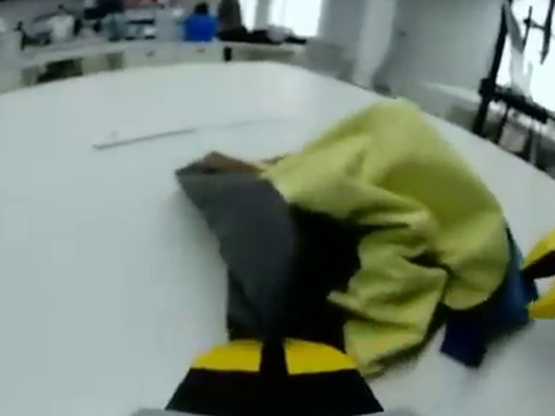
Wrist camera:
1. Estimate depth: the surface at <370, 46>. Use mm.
3725
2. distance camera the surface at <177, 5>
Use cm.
472.0
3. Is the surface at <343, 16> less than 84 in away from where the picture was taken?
no
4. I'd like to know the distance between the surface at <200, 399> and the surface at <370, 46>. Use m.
4.534
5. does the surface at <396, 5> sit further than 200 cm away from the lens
yes
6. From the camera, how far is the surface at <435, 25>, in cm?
361.3
